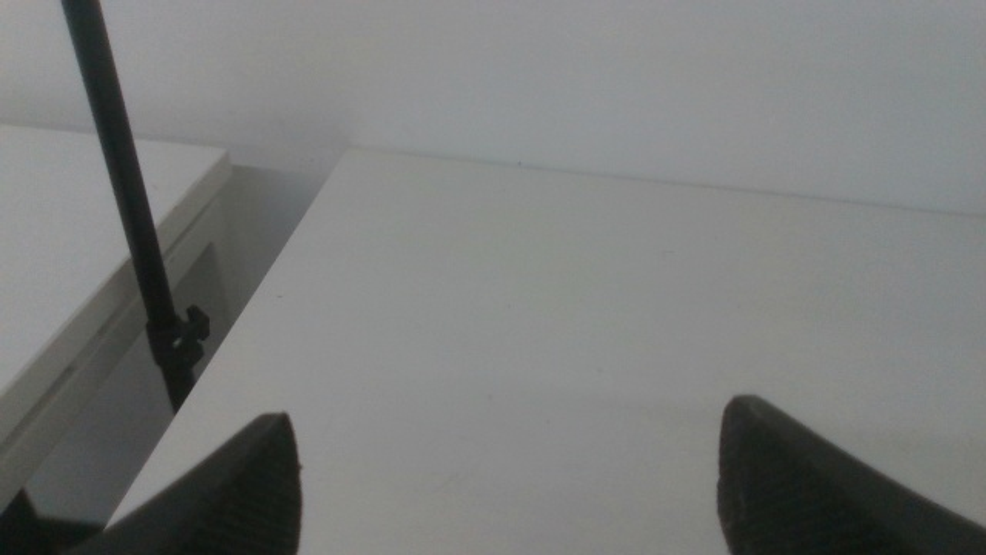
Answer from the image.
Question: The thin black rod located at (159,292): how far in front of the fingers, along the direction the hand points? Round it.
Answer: approx. 0.34 metres

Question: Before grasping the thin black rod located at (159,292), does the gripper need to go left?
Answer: yep

